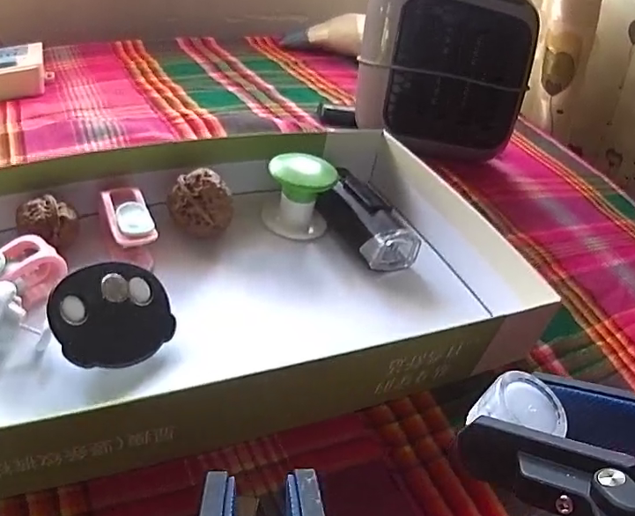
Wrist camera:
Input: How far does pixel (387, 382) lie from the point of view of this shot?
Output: 18.1 cm
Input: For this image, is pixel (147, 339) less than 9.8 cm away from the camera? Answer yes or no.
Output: no
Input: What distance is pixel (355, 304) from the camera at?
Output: 23.2 cm
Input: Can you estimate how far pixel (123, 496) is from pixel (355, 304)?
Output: 12.6 cm
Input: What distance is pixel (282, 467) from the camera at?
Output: 16.4 cm
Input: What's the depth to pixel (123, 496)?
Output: 14.4 cm
